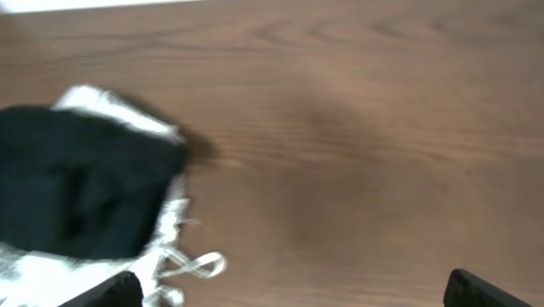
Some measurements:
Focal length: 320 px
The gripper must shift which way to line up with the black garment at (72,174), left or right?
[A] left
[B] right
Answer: A
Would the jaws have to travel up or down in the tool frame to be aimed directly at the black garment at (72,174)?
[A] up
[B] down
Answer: B
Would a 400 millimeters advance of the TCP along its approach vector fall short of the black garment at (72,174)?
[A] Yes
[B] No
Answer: B
